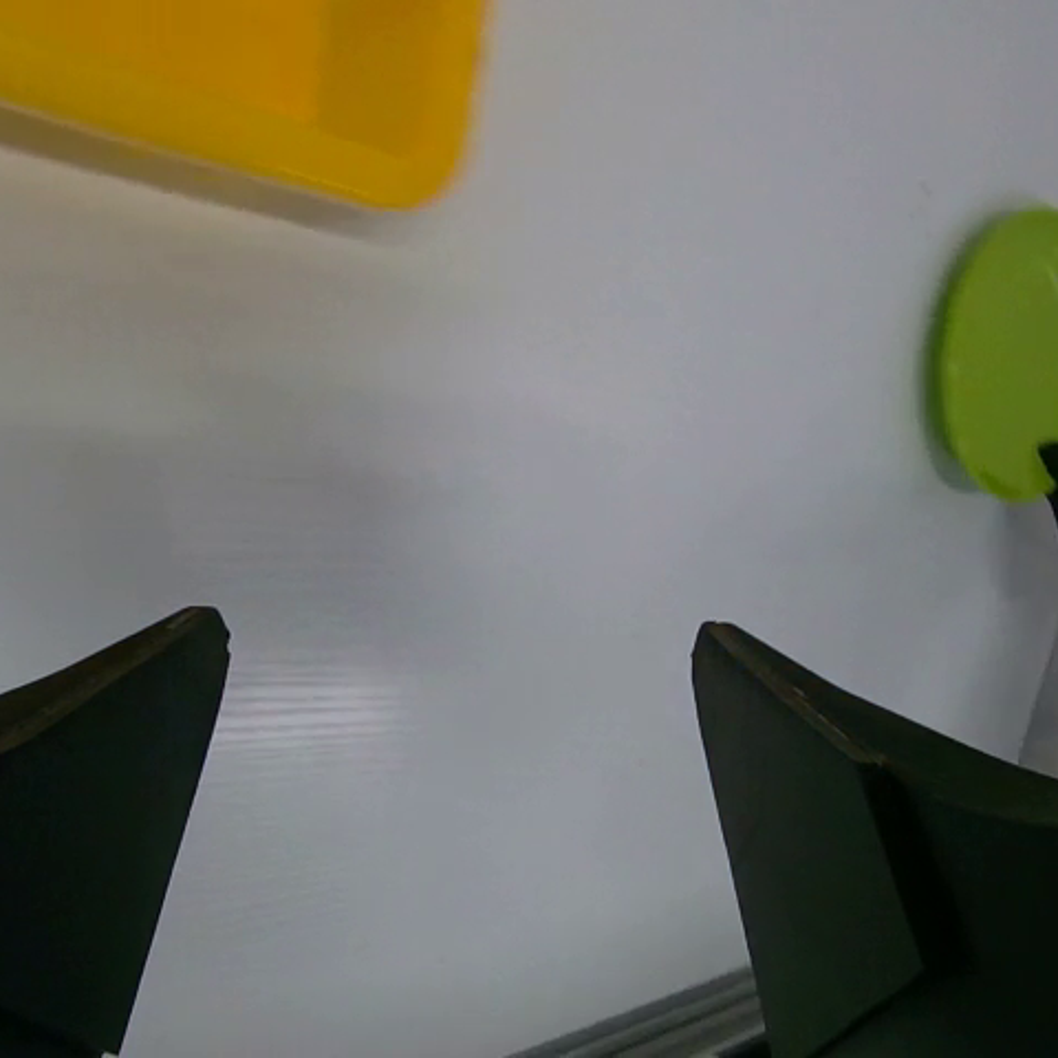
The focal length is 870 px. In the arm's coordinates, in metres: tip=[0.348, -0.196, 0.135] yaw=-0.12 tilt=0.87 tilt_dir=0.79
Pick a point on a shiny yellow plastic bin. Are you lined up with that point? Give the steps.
Shiny yellow plastic bin: pixel (329, 98)
Where the gripper would land if lowered straight down: (217, 512)
Gap right in the picture ≈ 0.024 m
Gap up in the picture ≈ 0.105 m
Picture right, in the arm's axes = (cos(yaw), sin(yaw)) = (cos(-0.12), sin(-0.12)) = (0.993, -0.120)
Picture up, in the arm's axes = (-sin(yaw), cos(yaw)) = (0.120, 0.993)
Move = gap right · picture right + gap up · picture up = 0.024 · (0.993, -0.120) + 0.105 · (0.120, 0.993) = (0.036, 0.101) m
Target = tip + move = (0.348, -0.196) + (0.036, 0.101) = (0.384, -0.095) m
Distance to move = √(0.036² + 0.101²) = 0.107 m
Lined up (within 0.02 m)? 0.107 ≥ 0.02, so no
